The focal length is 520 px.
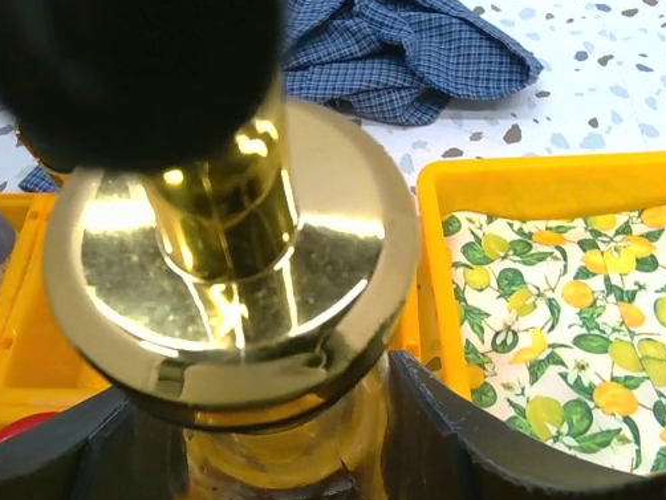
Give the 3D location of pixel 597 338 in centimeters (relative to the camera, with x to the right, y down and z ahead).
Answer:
(17.2, 5.8, 33.6)

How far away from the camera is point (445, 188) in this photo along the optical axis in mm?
377

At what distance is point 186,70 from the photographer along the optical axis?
0.041 m

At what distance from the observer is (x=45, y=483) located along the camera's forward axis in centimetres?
6.2

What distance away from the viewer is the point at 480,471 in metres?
0.069

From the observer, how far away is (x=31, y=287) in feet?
1.010

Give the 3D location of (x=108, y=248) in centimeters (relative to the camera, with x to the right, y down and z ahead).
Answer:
(-3.1, 0.0, 7.0)

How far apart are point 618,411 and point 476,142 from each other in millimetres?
250

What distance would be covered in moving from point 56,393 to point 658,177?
0.418 meters

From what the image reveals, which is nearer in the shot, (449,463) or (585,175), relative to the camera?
(449,463)

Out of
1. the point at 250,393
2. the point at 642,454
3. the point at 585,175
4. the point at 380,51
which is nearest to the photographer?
the point at 250,393

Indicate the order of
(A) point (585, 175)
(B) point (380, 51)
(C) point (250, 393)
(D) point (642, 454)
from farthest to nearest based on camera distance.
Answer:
1. (B) point (380, 51)
2. (A) point (585, 175)
3. (D) point (642, 454)
4. (C) point (250, 393)

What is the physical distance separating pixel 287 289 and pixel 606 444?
0.296m

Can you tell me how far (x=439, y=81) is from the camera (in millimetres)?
450

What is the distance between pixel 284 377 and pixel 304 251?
0.055 feet

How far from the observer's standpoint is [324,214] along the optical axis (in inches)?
2.85

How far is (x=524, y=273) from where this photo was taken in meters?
0.368

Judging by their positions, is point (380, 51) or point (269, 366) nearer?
point (269, 366)

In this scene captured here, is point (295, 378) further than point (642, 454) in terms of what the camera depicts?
No

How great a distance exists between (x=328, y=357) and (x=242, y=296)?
1.3 cm

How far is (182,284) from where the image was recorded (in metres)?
0.067

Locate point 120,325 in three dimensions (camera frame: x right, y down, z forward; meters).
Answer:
(-0.027, 0.010, 0.064)

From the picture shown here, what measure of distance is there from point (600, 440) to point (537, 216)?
6.86 inches
